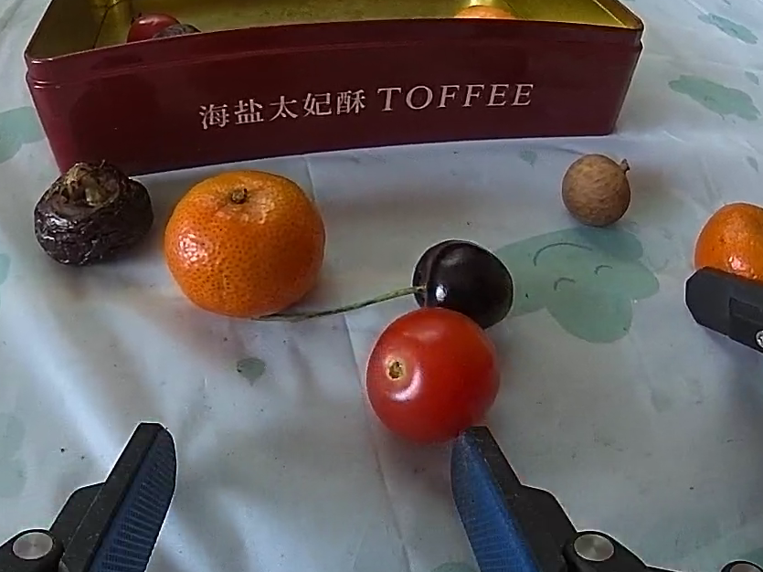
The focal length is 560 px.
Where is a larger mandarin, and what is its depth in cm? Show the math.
Position in the image: (245, 244)
Edge pixels: (163, 244), (325, 244)
Size in the image = 325 - 163 = 162 px
Real size ≈ 4.3 cm
Depth = focal length * real size / size in the image = 560 * 4.3 / 162 = 14.9 cm
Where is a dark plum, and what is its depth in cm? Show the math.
Position in the image: (464, 283)
Edge pixels: (417, 263), (515, 298)
Size in the image = sqrt((515 - 417)^2 + (298 - 263)^2) = 104 px
Real size ≈ 2.7 cm
Depth = focal length * real size / size in the image = 560 * 2.7 / 104 = 14.5 cm
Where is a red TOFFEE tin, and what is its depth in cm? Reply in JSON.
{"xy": [336, 110], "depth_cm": 18.8}
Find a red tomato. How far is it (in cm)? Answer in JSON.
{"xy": [432, 375], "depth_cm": 11.5}
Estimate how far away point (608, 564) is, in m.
0.069
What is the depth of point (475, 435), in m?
0.112
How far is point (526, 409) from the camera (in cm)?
13.7
